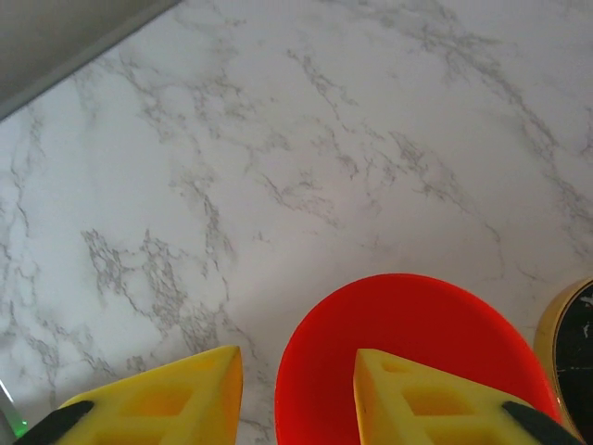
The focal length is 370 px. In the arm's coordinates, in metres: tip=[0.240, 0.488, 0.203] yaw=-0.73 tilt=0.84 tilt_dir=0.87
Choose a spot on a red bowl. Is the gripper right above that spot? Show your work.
Red bowl: pixel (424, 320)
Spot straight below the gripper: (301, 370)
Offset right in the image ≈ 0.041 m
Offset up in the image ≈ 0.016 m
Image right, in the arm's axes = (cos(yaw), sin(yaw)) = (cos(-0.73), sin(-0.73)) = (0.745, -0.667)
Image up, in the arm's axes = (-sin(yaw), cos(yaw)) = (0.667, 0.745)
Move = offset right · image right + offset up · image up = 0.041 · (0.745, -0.667) + 0.016 · (0.667, 0.745) = (0.041, -0.015) m
Target = tip + move = (0.240, 0.488) + (0.041, -0.015) = (0.281, 0.473) m
Length of the move = √(0.041² + (-0.015)²) = 0.044 m
Lined up (within 0.02 m)? 0.044 ≥ 0.02, so no
